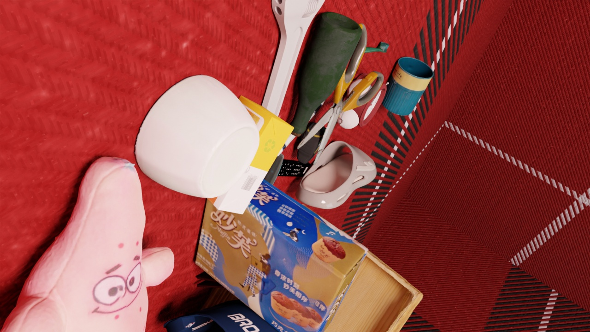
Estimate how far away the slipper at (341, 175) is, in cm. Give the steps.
Edges: (360, 149), (315, 207)
True span parallel to the image plane ≈ 14.5 cm
Span in the image = √((360 - 315)² + (207 - 149)²) = 73 px
Focal length ≈ 420 px
Depth = focal length × true span / span in the image = 420 × 14.5 / 73 = 83.4 cm
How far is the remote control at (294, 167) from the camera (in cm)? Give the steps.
Edges: (281, 164), (309, 168)
True span parallel to the image plane ≈ 5.0 cm
Span in the image = √((309 - 281)² + (168 - 164)²) = 28 px
Depth = focal length × true span / span in the image = 420 × 5.0 / 28 = 75.0 cm
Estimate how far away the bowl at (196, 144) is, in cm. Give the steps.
Edges: (229, 89), (157, 183)
True span parallel to the image plane ≈ 11.3 cm
Span in the image = √((229 - 157)² + (183 - 89)²) = 118 px
Depth = focal length × true span / span in the image = 420 × 11.3 / 118 = 40.2 cm
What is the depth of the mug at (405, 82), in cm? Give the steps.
Edges: (418, 59), (392, 112)
True span parallel to the image plane ≈ 13.6 cm
Span in the image = √((418 - 392)² + (112 - 59)²) = 59 px
Depth = focal length × true span / span in the image = 420 × 13.6 / 59 = 96.8 cm
